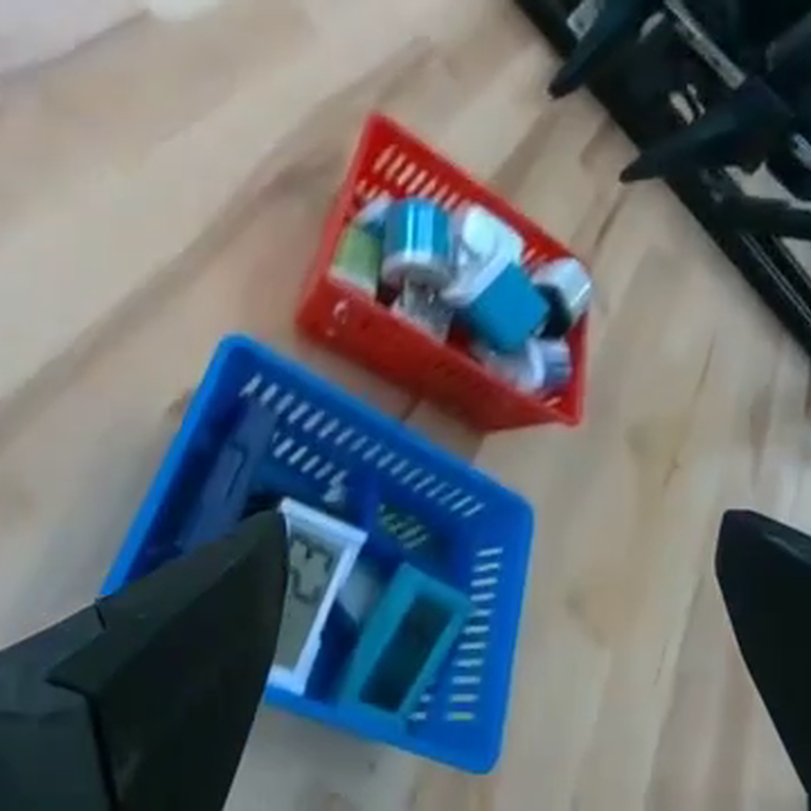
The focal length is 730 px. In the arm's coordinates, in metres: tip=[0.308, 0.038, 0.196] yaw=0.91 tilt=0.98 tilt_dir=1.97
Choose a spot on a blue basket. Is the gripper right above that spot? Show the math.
Blue basket: pixel (447, 521)
Spot straight below the gripper: (138, 675)
Gap right in the picture ~ 0.118 m
Gap up in the picture ~ 0.073 m
Picture right, in the arm's axes = (cos(yaw), sin(yaw)) = (cos(0.91), sin(0.91)) = (0.614, 0.790)
Picture up, in the arm's axes = (-sin(yaw), cos(yaw)) = (-0.790, 0.614)
Move = gap right * picture right + gap up * picture up = 0.118 * (0.614, 0.790) + 0.073 * (-0.790, 0.614) = (0.015, 0.138) m
New position = tip + move = (0.308, 0.038) + (0.015, 0.138) = (0.323, 0.176) m
Length of the move = sqrt(0.015**2 + 0.138**2) = 0.139 m
Lined up (within 0.02 m)? 0.139 >= 0.02, so no
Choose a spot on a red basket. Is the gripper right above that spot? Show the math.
Red basket: pixel (402, 170)
Spot straight below the gripper: (138, 675)
Gap right in the picture ~ 0.077 m
Gap up in the picture ~ 0.250 m
Picture right, in the arm's axes = (cos(yaw), sin(yaw)) = (cos(0.91), sin(0.91)) = (0.614, 0.790)
Picture up, in the arm's axes = (-sin(yaw), cos(yaw)) = (-0.790, 0.614)
Move = gap right * picture right + gap up * picture up = 0.077 * (0.614, 0.790) + 0.250 * (-0.790, 0.614) = (-0.150, 0.214) m
New position = tip + move = (0.308, 0.038) + (-0.150, 0.214) = (0.158, 0.252) m
Length of the move = sqrt((-0.150)**2 + 0.214**2) = 0.261 m
Lined up (within 0.02 m)? 0.261 >= 0.02, so no
